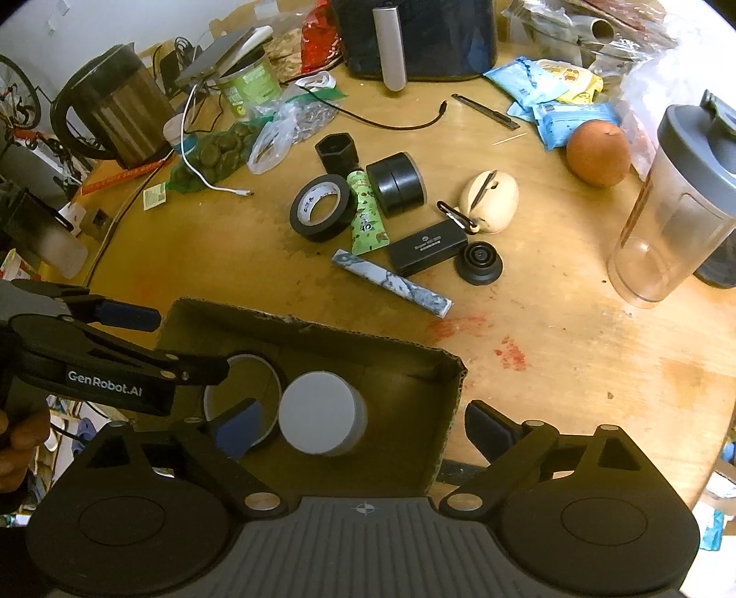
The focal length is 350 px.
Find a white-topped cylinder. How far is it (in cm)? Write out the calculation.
Position in the image: (320, 414)
Edge pixels: (278, 413), (367, 413)
Size in the image = 367 − 278 = 89 px
Physical size ≈ 5.9 cm
Depth = focal length × physical size / size in the image = 350 × 5.9 / 89 = 23.2 cm
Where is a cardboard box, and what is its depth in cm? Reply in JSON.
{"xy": [453, 368], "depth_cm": 19.8}
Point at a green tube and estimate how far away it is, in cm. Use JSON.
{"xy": [366, 216], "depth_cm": 31.4}
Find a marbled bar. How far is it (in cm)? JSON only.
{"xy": [391, 283], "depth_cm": 28.7}
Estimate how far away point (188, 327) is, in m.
0.268
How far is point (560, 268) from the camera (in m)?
0.271
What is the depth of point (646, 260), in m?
0.206
